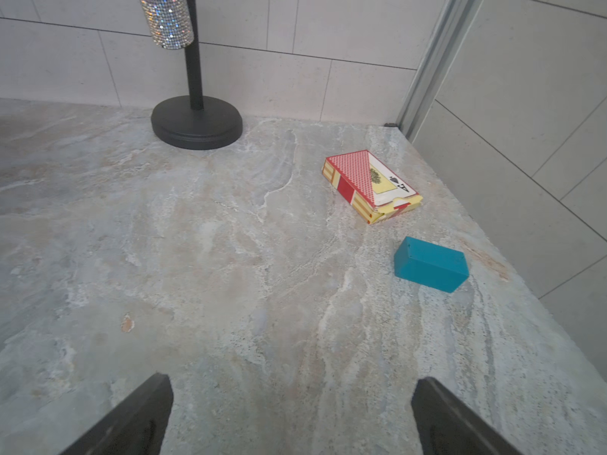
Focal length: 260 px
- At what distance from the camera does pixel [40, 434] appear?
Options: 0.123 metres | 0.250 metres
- 0.123 metres
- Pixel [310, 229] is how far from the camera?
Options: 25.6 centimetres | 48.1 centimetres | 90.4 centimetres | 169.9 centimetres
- 25.6 centimetres
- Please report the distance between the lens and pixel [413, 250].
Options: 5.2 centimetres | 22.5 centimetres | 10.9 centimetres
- 22.5 centimetres
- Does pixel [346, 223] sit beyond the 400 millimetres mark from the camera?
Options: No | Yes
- No
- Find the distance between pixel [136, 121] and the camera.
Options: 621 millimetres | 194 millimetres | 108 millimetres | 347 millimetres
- 347 millimetres
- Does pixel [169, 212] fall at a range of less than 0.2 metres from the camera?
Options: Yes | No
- No
